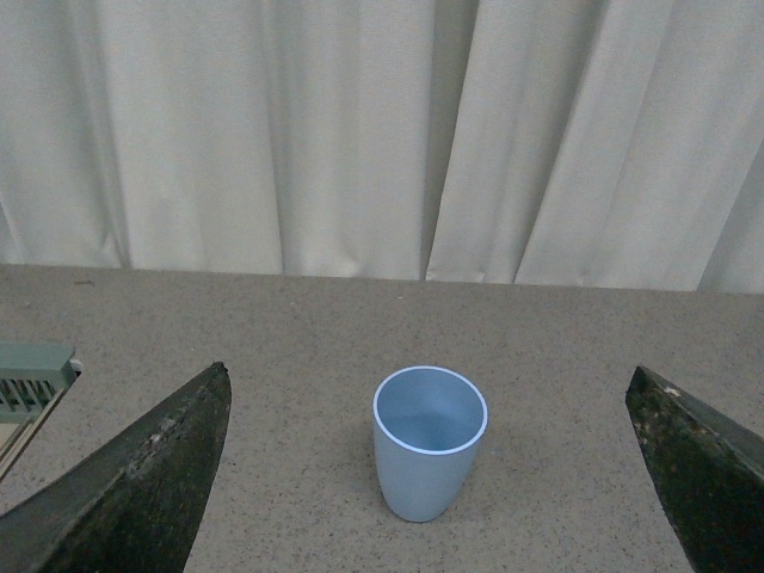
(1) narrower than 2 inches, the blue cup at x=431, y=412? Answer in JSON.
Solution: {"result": false}
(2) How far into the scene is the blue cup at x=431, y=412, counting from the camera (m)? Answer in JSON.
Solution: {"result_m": 0.380}
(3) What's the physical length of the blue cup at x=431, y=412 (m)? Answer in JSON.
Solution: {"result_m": 0.112}
